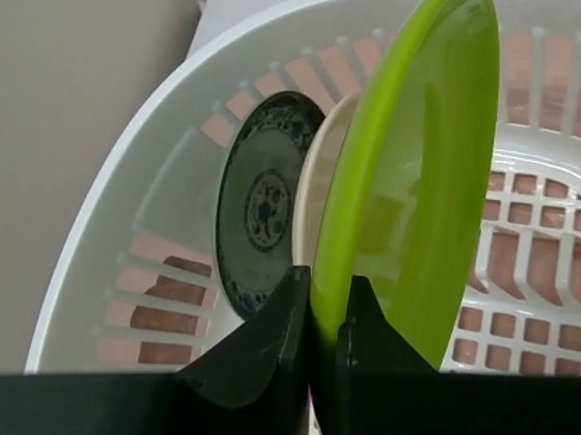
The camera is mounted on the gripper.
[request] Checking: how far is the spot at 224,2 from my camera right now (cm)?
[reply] 55.9 centimeters
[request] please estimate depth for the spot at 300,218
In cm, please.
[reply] 27.0 centimeters
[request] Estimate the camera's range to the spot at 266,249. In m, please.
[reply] 0.361 meters
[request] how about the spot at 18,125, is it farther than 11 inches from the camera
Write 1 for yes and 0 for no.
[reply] 1
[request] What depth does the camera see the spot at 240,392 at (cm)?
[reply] 7.0 centimeters
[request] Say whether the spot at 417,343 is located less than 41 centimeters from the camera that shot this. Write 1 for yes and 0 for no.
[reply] 1
